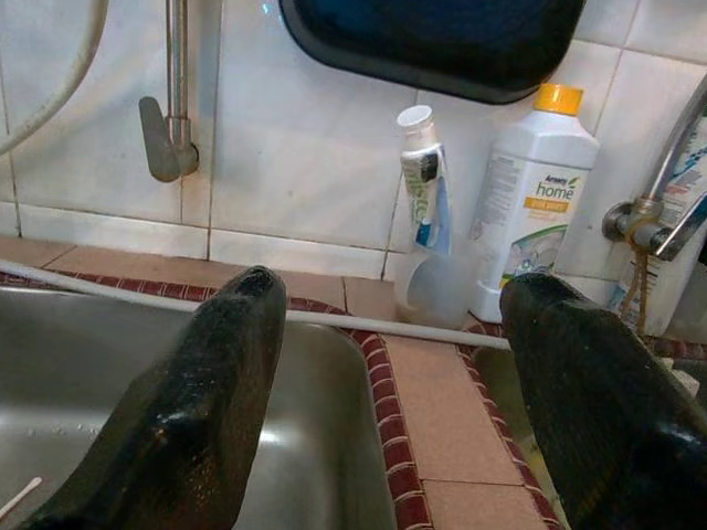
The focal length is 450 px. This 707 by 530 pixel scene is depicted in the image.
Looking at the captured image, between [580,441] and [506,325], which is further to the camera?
[506,325]

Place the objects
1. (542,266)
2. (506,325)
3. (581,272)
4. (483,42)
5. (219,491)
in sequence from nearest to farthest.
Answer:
(219,491) → (506,325) → (483,42) → (542,266) → (581,272)

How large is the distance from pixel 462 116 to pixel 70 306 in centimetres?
41.3

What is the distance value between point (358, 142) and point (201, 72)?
0.535ft

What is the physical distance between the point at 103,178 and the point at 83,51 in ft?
0.440

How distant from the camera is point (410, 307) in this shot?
0.398 metres

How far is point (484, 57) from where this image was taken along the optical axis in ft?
1.294

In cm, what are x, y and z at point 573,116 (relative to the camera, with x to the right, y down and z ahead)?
(20.0, -12.7, 39.9)

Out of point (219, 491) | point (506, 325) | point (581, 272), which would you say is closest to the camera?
point (219, 491)

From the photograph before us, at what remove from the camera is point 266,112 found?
436 mm

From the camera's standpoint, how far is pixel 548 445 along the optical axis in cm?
8.0

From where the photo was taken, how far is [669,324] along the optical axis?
0.476 metres

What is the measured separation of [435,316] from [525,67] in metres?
0.239

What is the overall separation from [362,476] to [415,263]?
0.175 metres

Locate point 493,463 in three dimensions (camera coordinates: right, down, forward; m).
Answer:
(0.087, 0.128, 0.273)

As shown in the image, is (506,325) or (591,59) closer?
(506,325)

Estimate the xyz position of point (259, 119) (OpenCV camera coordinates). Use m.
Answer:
(-0.092, -0.136, 0.438)

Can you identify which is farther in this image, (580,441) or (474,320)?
(474,320)

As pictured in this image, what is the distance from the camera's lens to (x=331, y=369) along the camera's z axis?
1.307 feet

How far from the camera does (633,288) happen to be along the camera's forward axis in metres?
0.478

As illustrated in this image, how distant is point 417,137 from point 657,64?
29.0 centimetres

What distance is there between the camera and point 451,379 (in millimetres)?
349

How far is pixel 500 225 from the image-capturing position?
42.0 centimetres
